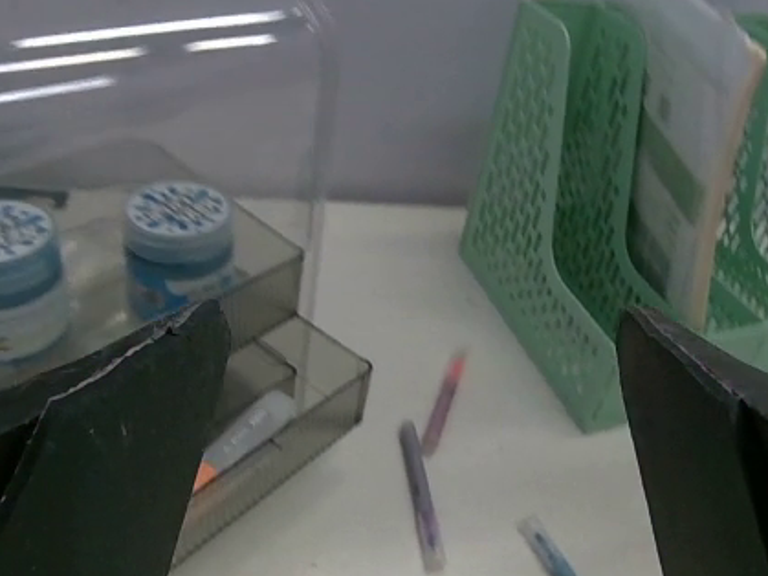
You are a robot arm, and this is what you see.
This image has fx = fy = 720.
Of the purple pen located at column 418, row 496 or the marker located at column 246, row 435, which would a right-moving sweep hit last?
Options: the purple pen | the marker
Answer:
the purple pen
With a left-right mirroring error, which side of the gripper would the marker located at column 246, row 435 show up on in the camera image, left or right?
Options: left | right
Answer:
right
